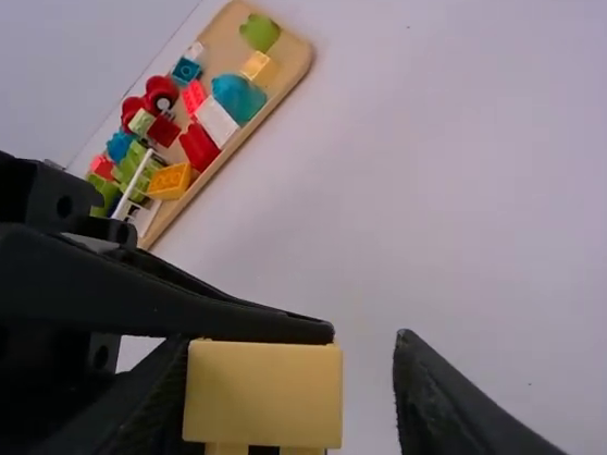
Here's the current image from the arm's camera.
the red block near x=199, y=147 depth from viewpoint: 0.47 meters
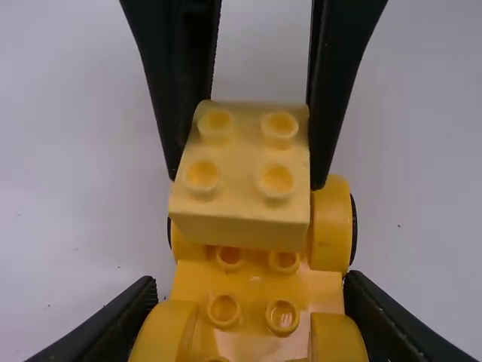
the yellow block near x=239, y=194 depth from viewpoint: 0.07 meters
